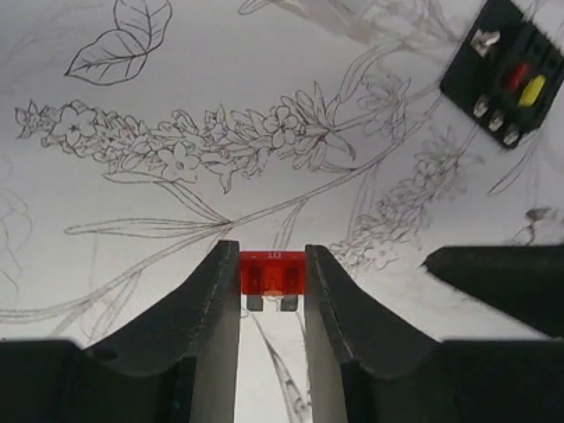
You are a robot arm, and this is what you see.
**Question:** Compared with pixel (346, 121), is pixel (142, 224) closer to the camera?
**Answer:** yes

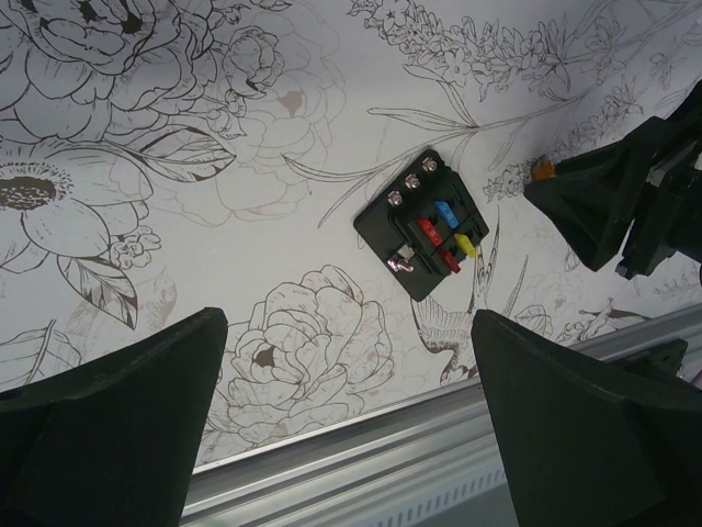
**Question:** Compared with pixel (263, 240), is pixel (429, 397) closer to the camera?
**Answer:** no

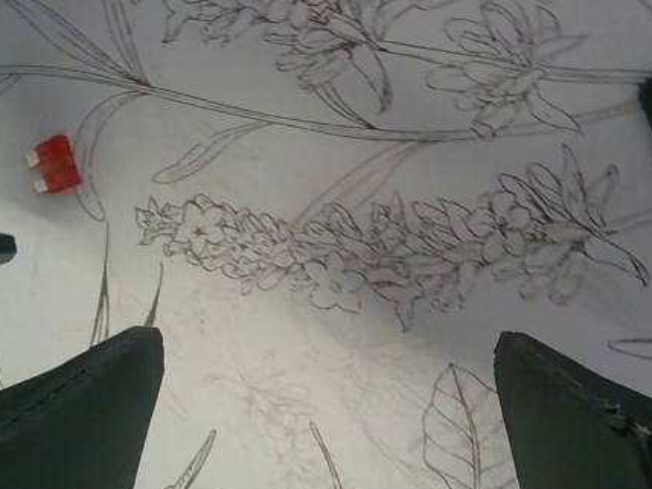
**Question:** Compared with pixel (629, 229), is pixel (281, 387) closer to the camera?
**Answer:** no

